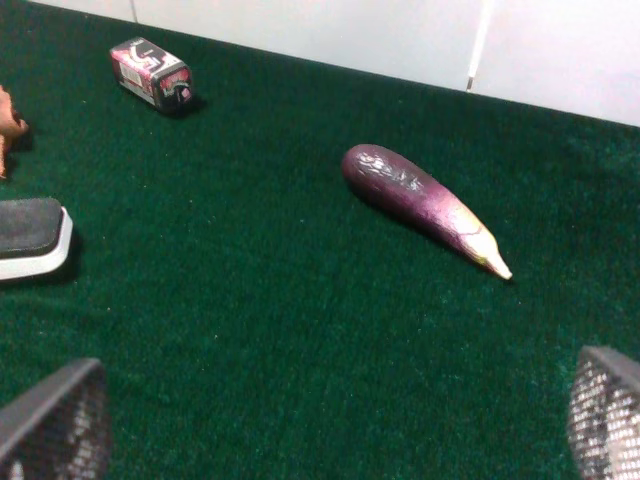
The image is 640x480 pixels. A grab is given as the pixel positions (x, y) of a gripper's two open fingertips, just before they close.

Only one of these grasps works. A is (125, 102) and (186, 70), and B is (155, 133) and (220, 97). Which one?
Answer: A

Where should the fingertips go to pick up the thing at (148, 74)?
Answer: [[131, 108], [194, 74]]

